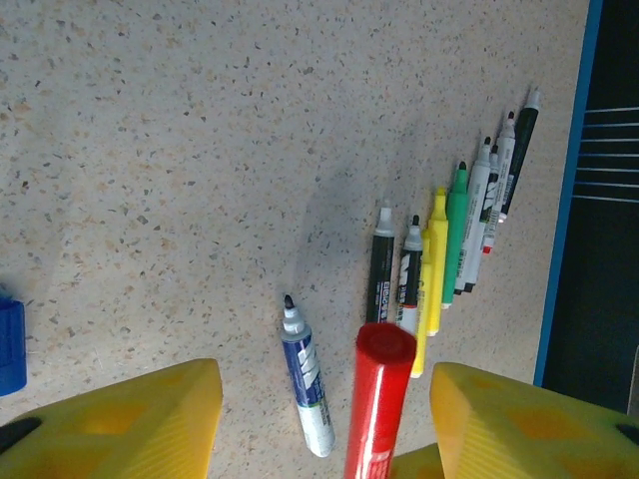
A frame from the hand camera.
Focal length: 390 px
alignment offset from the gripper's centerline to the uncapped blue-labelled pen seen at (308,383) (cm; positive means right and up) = [-1, -11]
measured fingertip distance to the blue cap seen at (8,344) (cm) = 13
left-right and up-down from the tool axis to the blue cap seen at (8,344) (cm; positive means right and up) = [-12, -3]
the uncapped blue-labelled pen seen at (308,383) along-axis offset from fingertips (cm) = 10
